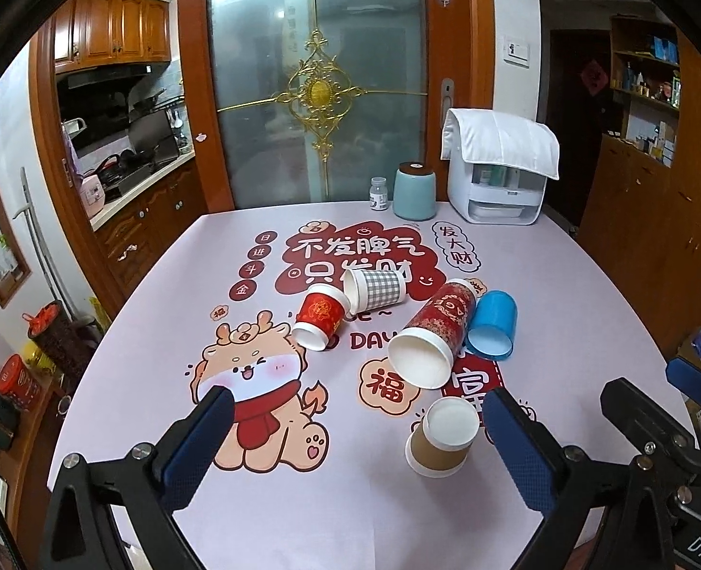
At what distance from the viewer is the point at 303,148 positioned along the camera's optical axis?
2.634ft

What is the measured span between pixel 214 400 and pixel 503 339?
1.254 ft

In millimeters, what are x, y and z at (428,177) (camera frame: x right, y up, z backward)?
(190, 267, -674)

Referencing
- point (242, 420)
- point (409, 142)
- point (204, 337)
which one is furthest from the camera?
point (409, 142)

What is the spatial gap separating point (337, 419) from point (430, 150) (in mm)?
756

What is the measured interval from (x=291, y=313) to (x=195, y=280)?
0.264 meters

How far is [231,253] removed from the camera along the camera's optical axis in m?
0.656

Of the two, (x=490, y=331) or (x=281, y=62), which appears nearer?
(x=490, y=331)

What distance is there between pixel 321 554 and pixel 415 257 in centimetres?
54.9

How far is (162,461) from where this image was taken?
59 mm

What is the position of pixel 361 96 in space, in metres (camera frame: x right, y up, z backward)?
(0.028, 0.532, -0.707)

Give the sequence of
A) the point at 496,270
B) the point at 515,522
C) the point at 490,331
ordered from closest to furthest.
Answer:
the point at 515,522, the point at 490,331, the point at 496,270

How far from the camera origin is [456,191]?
0.728m

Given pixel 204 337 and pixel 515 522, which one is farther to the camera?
pixel 204 337

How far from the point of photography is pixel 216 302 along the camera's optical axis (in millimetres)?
519

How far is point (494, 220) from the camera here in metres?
0.723

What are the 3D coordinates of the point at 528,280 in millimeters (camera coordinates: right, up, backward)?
(372, 15, -536)

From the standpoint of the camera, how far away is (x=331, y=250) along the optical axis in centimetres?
64.0

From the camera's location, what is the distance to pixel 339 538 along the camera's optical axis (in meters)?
0.217

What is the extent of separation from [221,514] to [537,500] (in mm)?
330

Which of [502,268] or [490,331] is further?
[502,268]

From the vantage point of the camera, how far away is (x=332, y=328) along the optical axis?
16.09 inches

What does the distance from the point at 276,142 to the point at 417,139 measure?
0.416 meters
